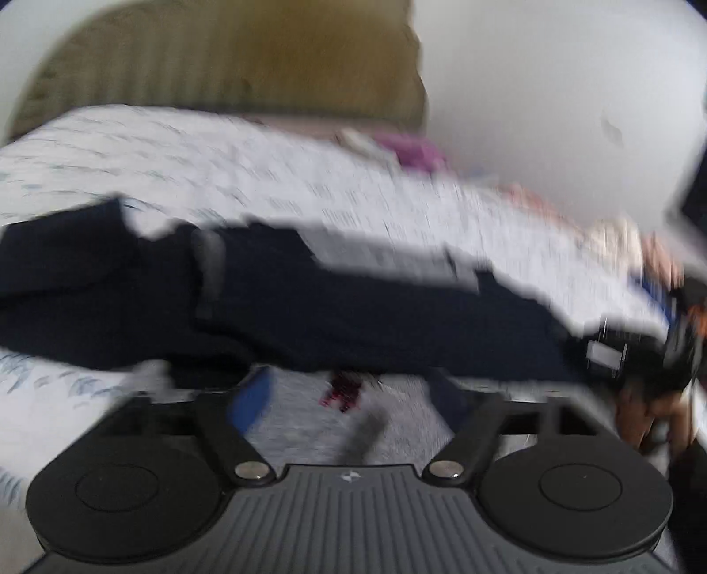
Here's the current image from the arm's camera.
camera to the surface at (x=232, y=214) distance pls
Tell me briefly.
From where the picture was taken, the surface at (x=232, y=214) is about 28.5 centimeters away.

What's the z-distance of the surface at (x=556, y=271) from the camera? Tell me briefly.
The surface at (x=556, y=271) is at a depth of 51.6 centimeters.

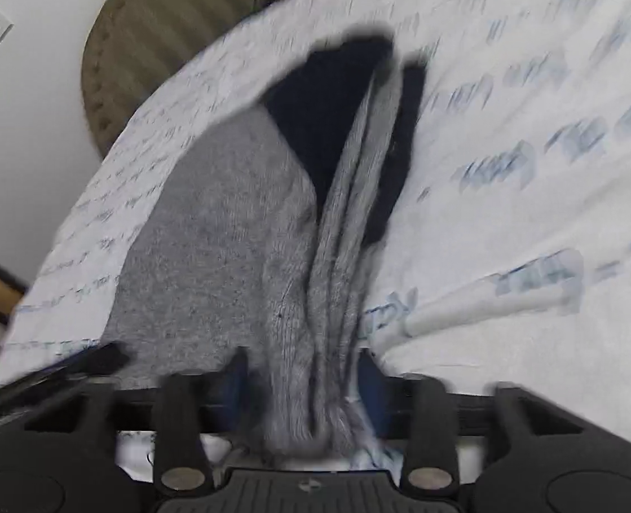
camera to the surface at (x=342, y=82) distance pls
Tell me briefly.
From where the picture was taken, the surface at (x=342, y=82) is about 22.2 centimeters away.

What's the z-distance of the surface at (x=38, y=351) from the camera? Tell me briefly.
The surface at (x=38, y=351) is at a depth of 40.7 centimeters.

